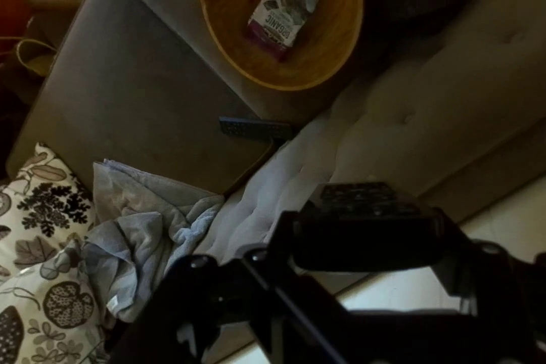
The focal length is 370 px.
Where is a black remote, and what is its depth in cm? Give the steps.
Position in the image: (253, 129)
Edge pixels: (220, 126), (293, 133)
Apparent size = sqrt((293 - 220)**2 + (133 - 126)**2) = 73 px
Physical size ~ 17.8 cm
Depth = focal length * physical size / apparent size = 370 * 17.8 / 73 = 90.2 cm
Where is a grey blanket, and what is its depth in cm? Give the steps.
Position in the image: (156, 213)
Edge pixels: (116, 317), (160, 176)
Apparent size = sqrt((160 - 116)**2 + (317 - 176)**2) = 148 px
Physical size ~ 36.4 cm
Depth = focal length * physical size / apparent size = 370 * 36.4 / 148 = 91.0 cm
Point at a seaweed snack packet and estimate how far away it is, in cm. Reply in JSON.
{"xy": [280, 15], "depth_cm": 68.4}
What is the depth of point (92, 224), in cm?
105.1
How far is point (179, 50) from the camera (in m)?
0.884
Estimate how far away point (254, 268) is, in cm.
11.9
